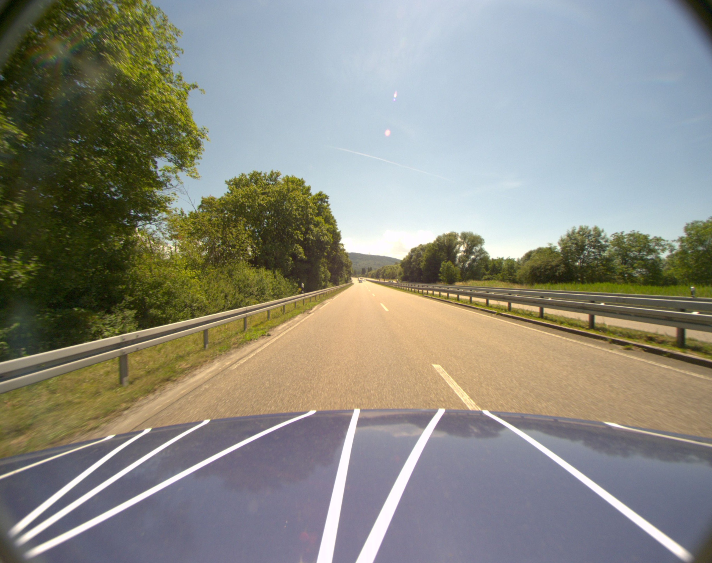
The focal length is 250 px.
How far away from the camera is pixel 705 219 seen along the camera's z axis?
114 feet

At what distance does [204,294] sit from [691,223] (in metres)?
58.7

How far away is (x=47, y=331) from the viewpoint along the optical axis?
5.04m

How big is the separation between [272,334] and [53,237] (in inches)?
202

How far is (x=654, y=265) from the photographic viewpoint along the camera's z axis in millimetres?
46492

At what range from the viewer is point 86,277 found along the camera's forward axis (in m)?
5.73

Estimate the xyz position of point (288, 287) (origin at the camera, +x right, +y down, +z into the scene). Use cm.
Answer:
(-579, 28, 2114)

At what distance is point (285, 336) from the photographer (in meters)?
7.71

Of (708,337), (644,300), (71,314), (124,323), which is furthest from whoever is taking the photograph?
(644,300)

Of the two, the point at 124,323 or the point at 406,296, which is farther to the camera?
the point at 406,296

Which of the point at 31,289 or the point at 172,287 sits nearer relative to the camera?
the point at 31,289

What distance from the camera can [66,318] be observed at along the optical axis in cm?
542

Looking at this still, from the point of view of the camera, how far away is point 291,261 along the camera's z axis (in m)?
24.9

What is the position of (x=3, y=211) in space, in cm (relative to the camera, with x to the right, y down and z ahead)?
(-585, -120, 413)

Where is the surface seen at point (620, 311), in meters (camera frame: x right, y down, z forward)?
(7.05, 0.73, 6.70)

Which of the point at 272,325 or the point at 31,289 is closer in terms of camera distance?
the point at 31,289

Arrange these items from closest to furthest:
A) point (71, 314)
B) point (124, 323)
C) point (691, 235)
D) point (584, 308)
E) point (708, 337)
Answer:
point (708, 337), point (71, 314), point (124, 323), point (584, 308), point (691, 235)

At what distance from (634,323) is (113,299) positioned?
43.1ft

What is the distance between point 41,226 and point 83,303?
192cm

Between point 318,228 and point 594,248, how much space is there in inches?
1279

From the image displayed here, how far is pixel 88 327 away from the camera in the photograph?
17.4ft

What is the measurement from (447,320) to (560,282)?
3226cm

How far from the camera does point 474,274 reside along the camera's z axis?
79913mm
